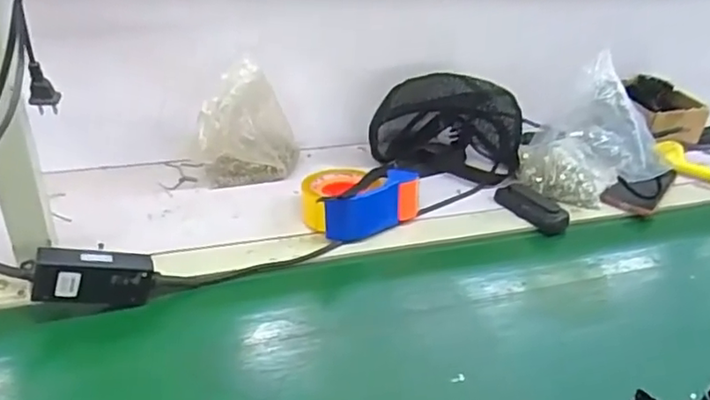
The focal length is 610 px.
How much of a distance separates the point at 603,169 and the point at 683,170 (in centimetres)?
25.2

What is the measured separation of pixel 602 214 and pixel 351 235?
39.3 cm

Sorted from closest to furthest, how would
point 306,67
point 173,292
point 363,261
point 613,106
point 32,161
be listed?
point 32,161 → point 173,292 → point 363,261 → point 613,106 → point 306,67

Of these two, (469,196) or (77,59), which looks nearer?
(77,59)

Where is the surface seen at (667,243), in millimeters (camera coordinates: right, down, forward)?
(453, 63, 882)

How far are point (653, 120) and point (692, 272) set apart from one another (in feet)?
1.112

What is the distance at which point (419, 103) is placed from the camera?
0.942m

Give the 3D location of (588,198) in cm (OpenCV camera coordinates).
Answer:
(35.0, -0.2, 91.0)

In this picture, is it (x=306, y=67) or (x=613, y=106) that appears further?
(x=306, y=67)

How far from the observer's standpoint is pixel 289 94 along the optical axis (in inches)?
39.25

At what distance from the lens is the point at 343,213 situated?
772 mm

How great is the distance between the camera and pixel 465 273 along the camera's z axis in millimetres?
763

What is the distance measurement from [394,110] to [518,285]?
1.115ft

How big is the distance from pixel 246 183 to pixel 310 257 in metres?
0.207

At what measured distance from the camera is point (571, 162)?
0.919 m

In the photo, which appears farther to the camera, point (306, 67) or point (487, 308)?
point (306, 67)

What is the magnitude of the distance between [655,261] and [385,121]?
435 millimetres

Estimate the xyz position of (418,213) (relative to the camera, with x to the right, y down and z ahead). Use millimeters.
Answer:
(91, 19, 862)

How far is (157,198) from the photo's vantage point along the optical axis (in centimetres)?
85.5

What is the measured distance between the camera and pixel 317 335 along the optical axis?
0.658 m

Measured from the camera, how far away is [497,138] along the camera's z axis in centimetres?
101.5

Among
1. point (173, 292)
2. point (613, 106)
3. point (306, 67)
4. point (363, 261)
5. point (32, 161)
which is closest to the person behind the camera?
point (32, 161)

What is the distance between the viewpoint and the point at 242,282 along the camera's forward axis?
2.353 ft
